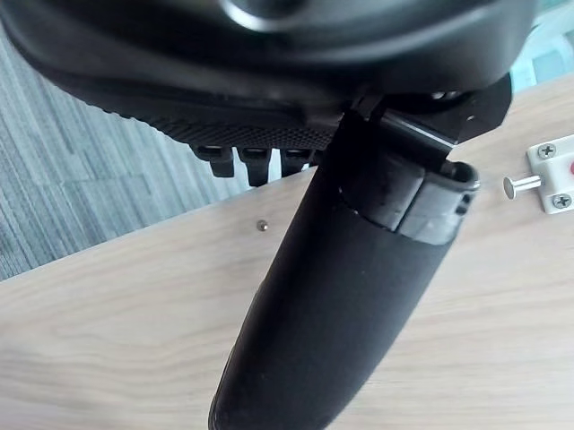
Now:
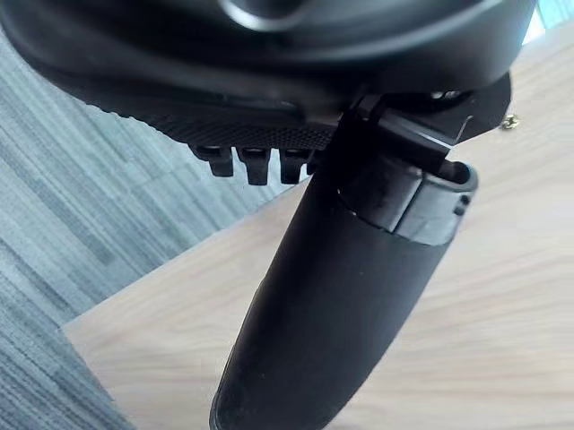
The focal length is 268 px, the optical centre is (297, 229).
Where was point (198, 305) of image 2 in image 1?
[59, 323]
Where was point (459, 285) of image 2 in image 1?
hidden
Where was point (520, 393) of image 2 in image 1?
out of view
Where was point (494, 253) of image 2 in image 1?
hidden
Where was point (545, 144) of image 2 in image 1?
hidden
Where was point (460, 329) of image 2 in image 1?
hidden
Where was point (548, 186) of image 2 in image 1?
hidden
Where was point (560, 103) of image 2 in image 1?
hidden
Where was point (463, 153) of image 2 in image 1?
hidden
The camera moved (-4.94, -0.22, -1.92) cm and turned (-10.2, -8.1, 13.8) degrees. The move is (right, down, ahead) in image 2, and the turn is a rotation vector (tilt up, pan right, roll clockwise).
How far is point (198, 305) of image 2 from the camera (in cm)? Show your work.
In image 1: (59, 323)
Lens distortion: small
Without the rotation = (59, 323) rotated by (10.2, 8.1, -13.8) degrees = (149, 307)
Disparity in x = 149 − 198 = -49 px
Pixels from centre = 149 − 297 = -148 px
Depth = (focal length × move right − pixels from centre × move ahead) ÷ disparity = (268 × (-4.94) − (-148) × (-1.92)) ÷ (-49) = (-1323.92 − 284.16) ÷ (-49) = -1608.08 ÷ (-49) = 32.8 cm
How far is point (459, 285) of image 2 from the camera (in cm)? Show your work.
In image 1: hidden, so can't triangulate
Depth ≈ 17.6 cm
